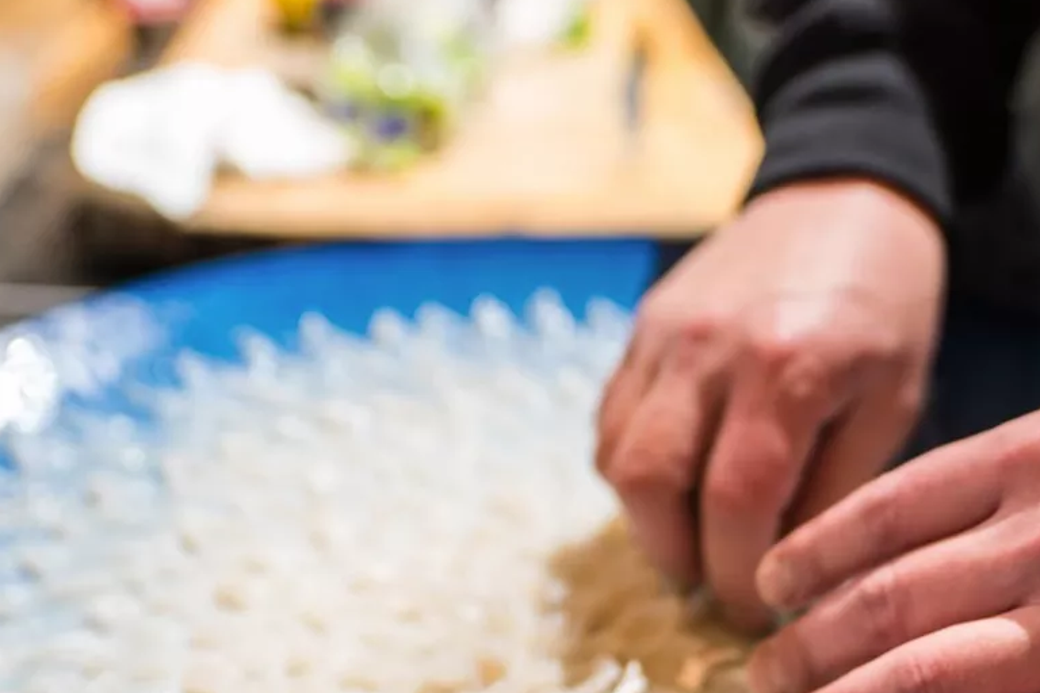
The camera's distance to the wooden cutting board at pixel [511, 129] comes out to 0.84 m.
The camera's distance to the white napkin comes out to 0.72 m.
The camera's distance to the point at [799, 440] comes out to 0.39 m.
